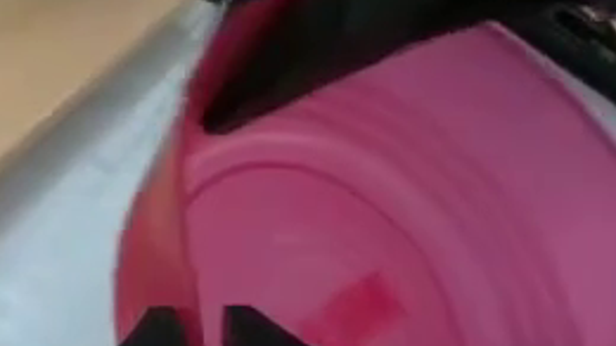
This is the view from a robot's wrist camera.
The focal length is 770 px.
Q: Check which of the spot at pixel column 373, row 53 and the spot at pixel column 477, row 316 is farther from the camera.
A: spot at pixel column 477, row 316
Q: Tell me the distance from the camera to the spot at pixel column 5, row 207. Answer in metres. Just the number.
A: 0.300
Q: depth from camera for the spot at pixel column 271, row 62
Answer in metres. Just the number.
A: 0.155
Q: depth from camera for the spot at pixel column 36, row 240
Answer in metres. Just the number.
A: 0.298
